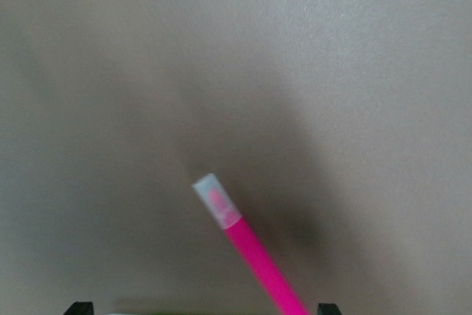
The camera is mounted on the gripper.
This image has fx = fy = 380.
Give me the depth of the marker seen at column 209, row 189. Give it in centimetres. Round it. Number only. 25
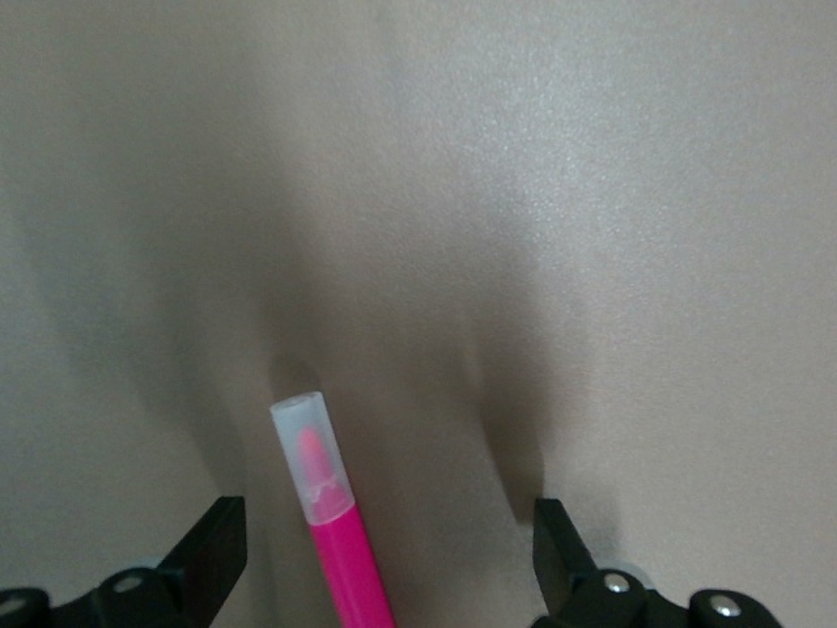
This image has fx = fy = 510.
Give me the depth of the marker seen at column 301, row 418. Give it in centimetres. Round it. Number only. 14
